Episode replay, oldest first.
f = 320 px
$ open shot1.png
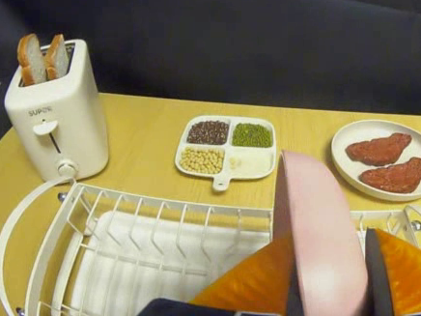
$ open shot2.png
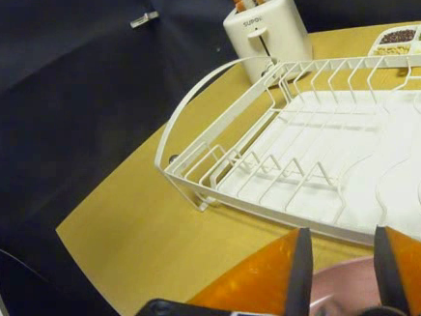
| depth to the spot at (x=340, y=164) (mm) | 326 |
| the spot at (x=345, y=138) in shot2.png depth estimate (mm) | 353 |
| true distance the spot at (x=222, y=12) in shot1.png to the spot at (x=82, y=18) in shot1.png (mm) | 311 |
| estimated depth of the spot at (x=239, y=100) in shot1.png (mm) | 672 |
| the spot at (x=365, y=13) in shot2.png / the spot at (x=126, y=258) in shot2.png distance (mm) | 748 |
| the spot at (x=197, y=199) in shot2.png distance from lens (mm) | 422 |
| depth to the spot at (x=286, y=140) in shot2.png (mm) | 417 |
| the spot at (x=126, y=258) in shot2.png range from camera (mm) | 415 |
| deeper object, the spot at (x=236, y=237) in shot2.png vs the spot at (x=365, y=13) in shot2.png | spot at (x=365, y=13) in shot2.png |
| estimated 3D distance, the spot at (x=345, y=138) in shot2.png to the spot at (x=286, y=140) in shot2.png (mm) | 87 |
